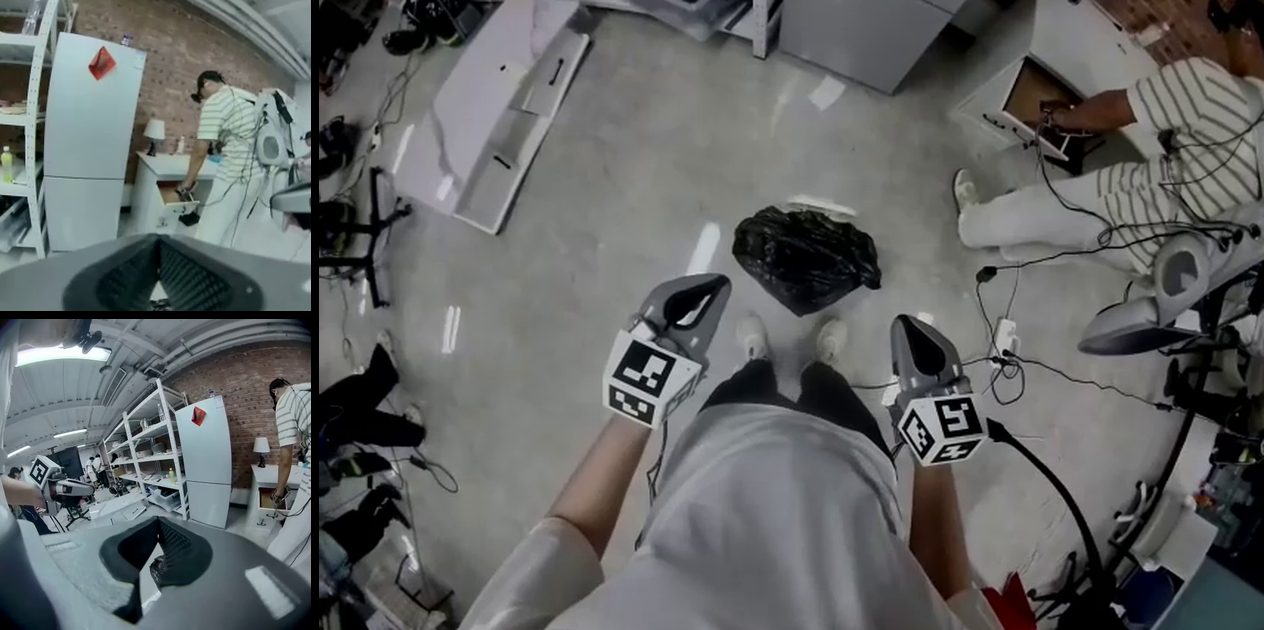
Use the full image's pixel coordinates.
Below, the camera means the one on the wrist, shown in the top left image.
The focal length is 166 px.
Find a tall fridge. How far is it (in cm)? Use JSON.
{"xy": [90, 143], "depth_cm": 98.4}
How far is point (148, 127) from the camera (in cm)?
165.3
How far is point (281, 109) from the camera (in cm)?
76.4
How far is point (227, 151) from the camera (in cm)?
96.0
